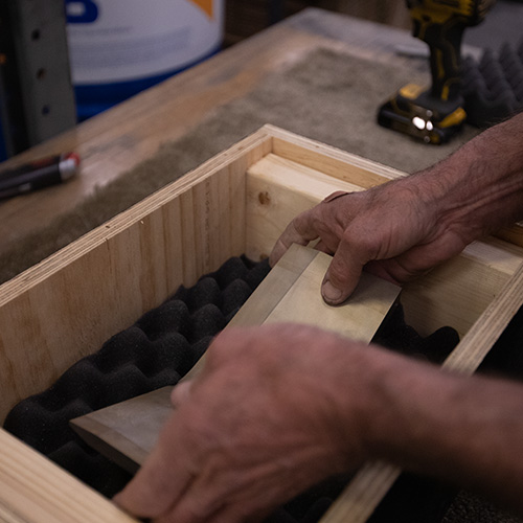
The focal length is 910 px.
Input: Taking depth into account, what's the distance between the light tan board at pixel (263, 308) and the drill battery pack at pixel (423, 115)?
Output: 46.1 centimetres.
Input: What's the camera depth reading for the drill battery pack at pixel (423, 115)?
Output: 102.1 centimetres.
